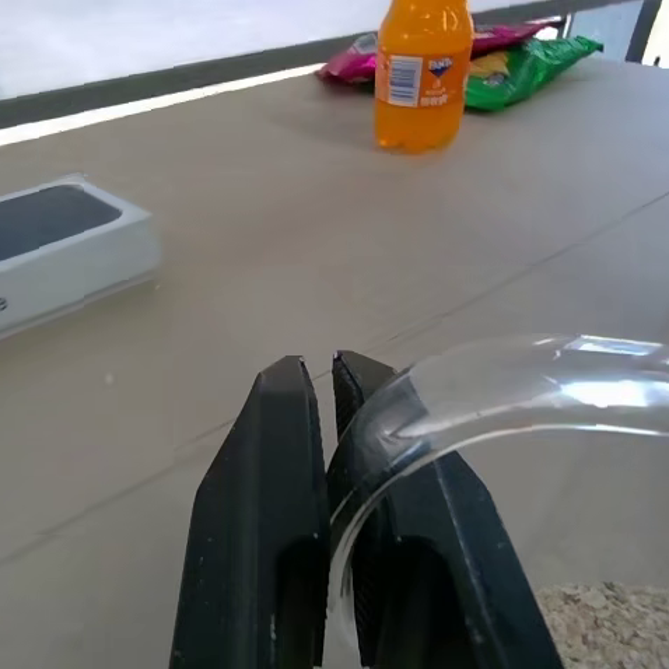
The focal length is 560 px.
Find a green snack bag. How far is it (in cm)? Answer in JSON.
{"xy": [531, 56], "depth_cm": 49.8}
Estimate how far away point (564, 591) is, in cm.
13.8
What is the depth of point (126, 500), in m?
0.173
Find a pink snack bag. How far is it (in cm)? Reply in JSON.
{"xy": [354, 62], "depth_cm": 53.0}
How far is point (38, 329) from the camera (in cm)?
25.2
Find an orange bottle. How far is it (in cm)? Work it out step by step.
Pixel: (424, 70)
Edge pixels: (377, 71), (466, 77)
Apparent size = √((466 − 377)² + (77 − 71)²) = 89 px
Actual size ≈ 6.1 cm
Distance = focal length × actual size / apparent size = 560 × 6.1 / 89 = 38.4 cm
